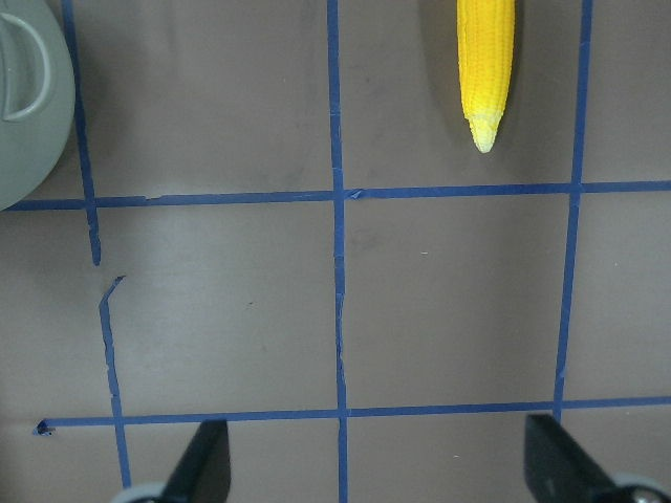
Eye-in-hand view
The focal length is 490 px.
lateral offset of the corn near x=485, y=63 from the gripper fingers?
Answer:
right 4.5 inches
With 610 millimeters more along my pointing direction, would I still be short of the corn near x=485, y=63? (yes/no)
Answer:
no
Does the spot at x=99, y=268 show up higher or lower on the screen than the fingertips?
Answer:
higher
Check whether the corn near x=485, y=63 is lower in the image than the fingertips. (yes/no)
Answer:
no
